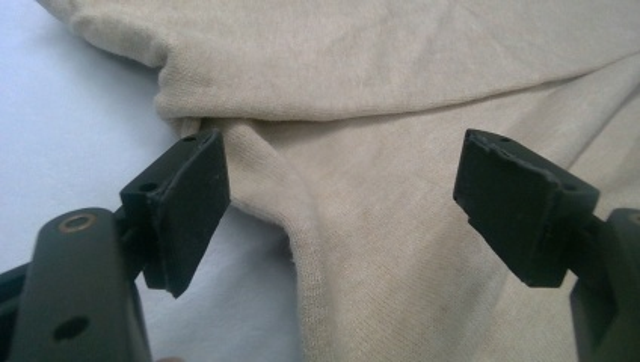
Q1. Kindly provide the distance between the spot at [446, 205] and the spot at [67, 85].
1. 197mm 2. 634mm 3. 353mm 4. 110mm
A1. 1

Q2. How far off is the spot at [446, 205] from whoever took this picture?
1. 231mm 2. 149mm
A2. 2

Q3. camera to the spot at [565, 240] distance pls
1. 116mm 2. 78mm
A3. 2

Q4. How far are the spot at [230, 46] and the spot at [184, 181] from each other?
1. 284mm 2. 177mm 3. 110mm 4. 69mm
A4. 3

